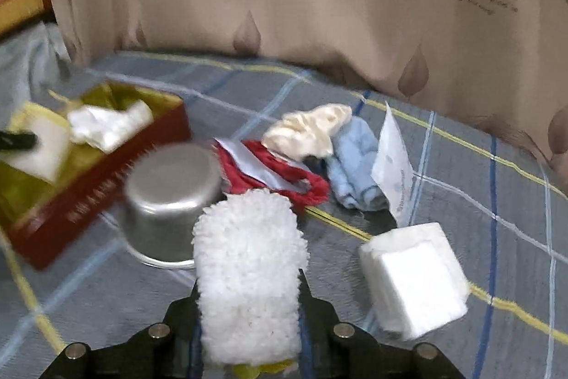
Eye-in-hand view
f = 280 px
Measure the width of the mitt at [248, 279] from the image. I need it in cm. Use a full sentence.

To fit around the mitt at [248, 279], the fingers should spread 3.8 cm.

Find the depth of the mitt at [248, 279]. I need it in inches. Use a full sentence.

From the viewpoint of this photo, the mitt at [248, 279] is 3.8 in away.

